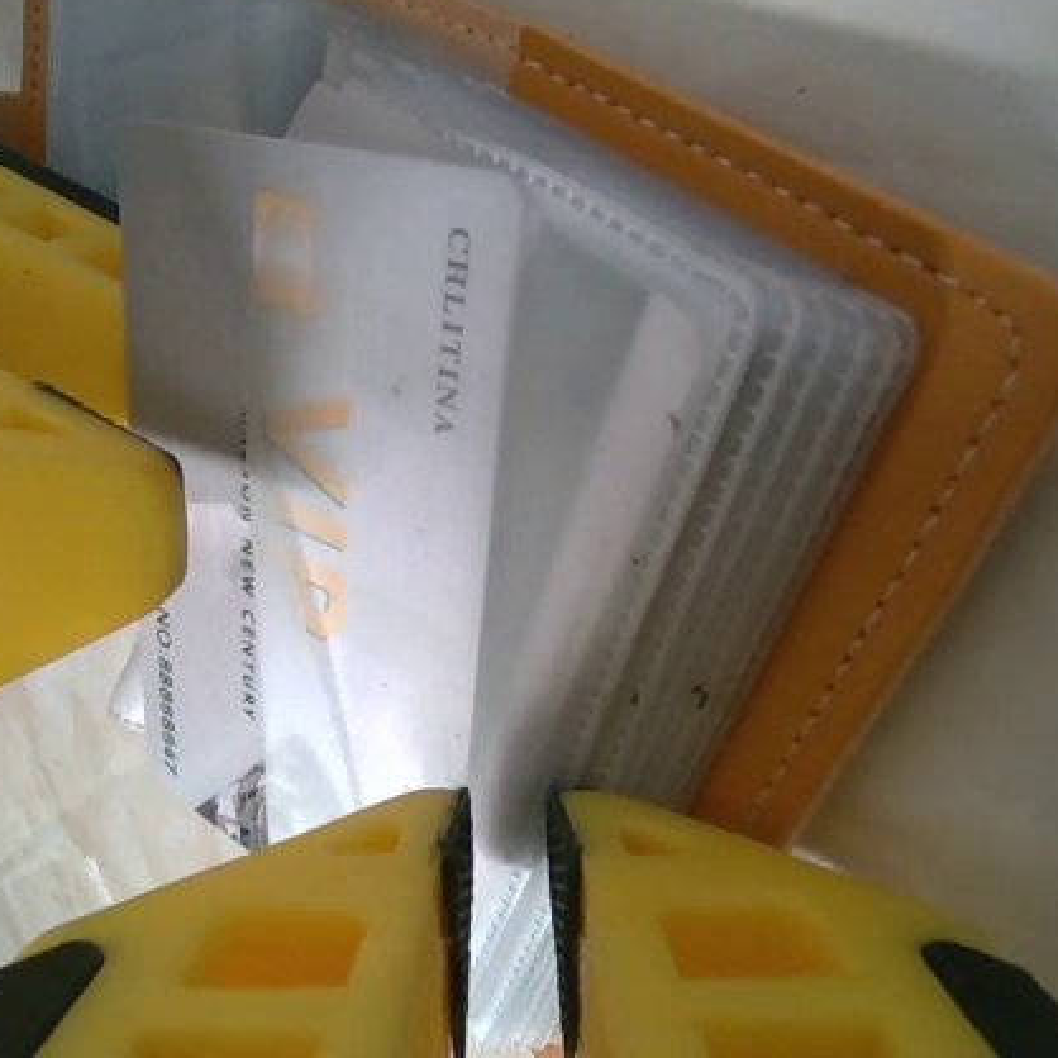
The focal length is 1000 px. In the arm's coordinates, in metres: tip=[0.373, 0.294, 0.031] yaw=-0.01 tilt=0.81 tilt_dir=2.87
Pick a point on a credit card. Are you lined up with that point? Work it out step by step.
Credit card: at (332, 477)
Going straight down, the gripper lands at: (515, 837)
Error right in the picture ≈ -0.020 m
Error up in the picture ≈ 0.032 m
Picture right, in the arm's axes = (cos(yaw), sin(yaw)) = (cos(-0.01), sin(-0.01)) = (1.000, -0.010)
Picture up, in the arm's axes = (-sin(yaw), cos(yaw)) = (0.010, 1.000)
Move = error right · picture right + error up · picture up = -0.020 · (1.000, -0.010) + 0.032 · (0.010, 1.000) = (-0.020, 0.032) m
Goal = tip + move = (0.373, 0.294) + (-0.020, 0.032) = (0.353, 0.326) m
Length of the move = √((-0.020)² + 0.032²) = 0.038 m
Lined up (within 0.02 m)? 0.038 ≥ 0.02, so no
